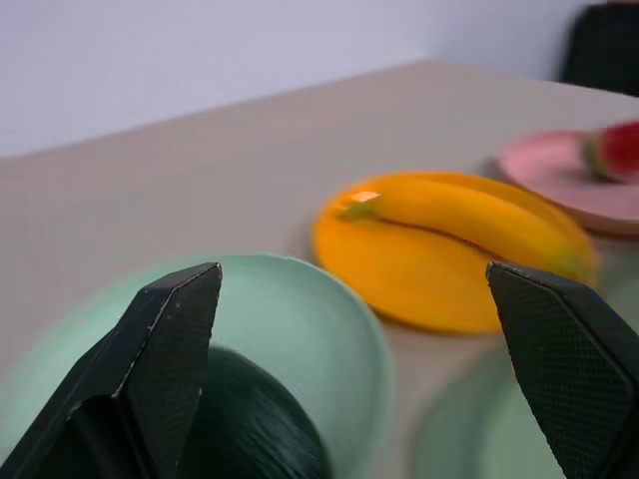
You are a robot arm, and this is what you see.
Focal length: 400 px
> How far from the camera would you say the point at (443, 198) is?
314 millimeters
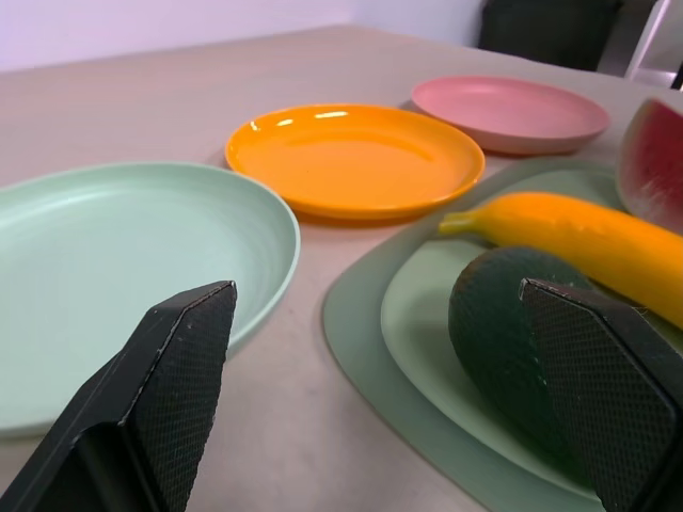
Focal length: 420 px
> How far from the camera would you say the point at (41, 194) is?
249 millimeters
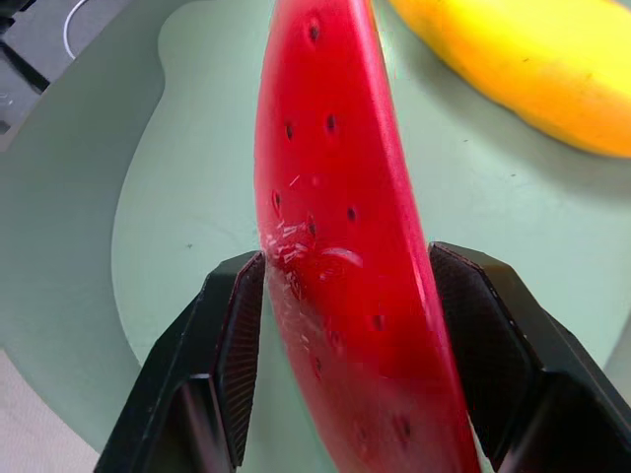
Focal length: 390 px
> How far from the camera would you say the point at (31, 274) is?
108 millimeters
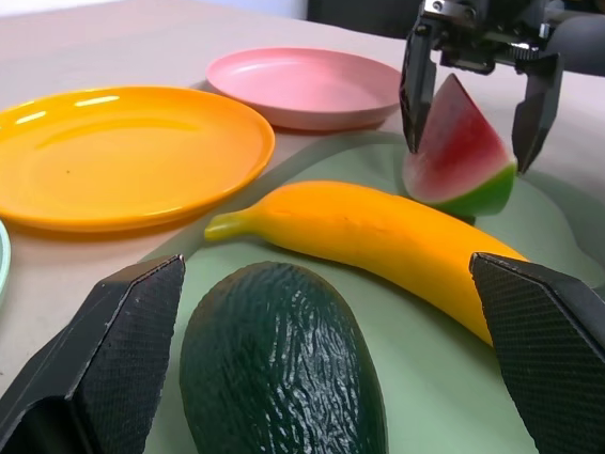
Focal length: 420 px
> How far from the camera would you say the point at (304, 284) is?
129 millimeters
